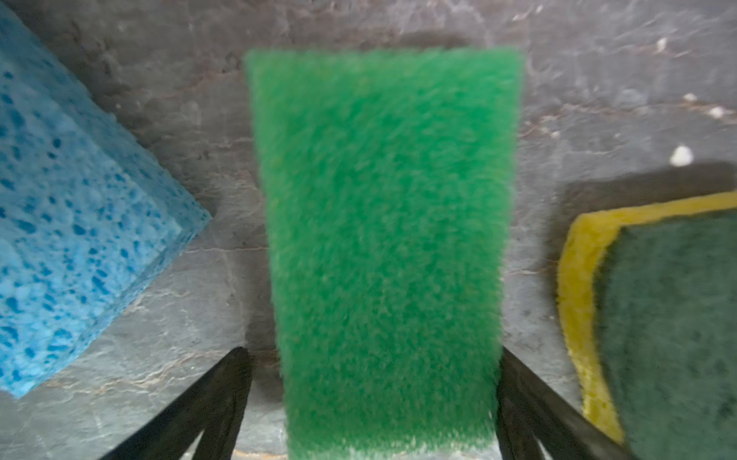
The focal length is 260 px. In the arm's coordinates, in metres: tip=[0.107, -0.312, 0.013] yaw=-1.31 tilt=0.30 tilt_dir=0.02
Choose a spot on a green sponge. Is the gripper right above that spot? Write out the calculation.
Green sponge: pixel (405, 398)
Spot straight below the gripper: (365, 367)
Offset right in the image: about 0.011 m
Offset up in the image: about 0.003 m
Image right, in the arm's axes = (cos(yaw), sin(yaw)) = (cos(-1.31), sin(-1.31)) = (0.258, -0.966)
Image up, in the arm's axes = (-sin(yaw), cos(yaw)) = (0.966, 0.258)
Move = offset right * image right + offset up * image up = 0.011 * (0.258, -0.966) + 0.003 * (0.966, 0.258) = (0.006, -0.010) m
Goal = tip + move = (0.107, -0.312) + (0.006, -0.010) = (0.113, -0.322) m
Length of the move = sqrt(0.006^2 + (-0.010)^2) = 0.012 m
Lined up (within 0.02 m)? 0.012 < 0.02, so yes
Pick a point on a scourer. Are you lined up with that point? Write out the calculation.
Scourer: pixel (98, 216)
Spot straight below the gripper: (365, 367)
Offset right in the image: about -0.073 m
Offset up in the image: about 0.056 m
Image right, in the arm's axes = (cos(yaw), sin(yaw)) = (cos(-1.31), sin(-1.31)) = (0.258, -0.966)
Image up, in the arm's axes = (-sin(yaw), cos(yaw)) = (0.966, 0.258)
Move = offset right * image right + offset up * image up = -0.073 * (0.258, -0.966) + 0.056 * (0.966, 0.258) = (0.035, 0.085) m
Goal = tip + move = (0.107, -0.312) + (0.035, 0.085) = (0.142, -0.227) m
Length of the move = sqrt(0.035^2 + 0.085^2) = 0.092 m
Lined up (within 0.02 m)? 0.092 >= 0.02, so no
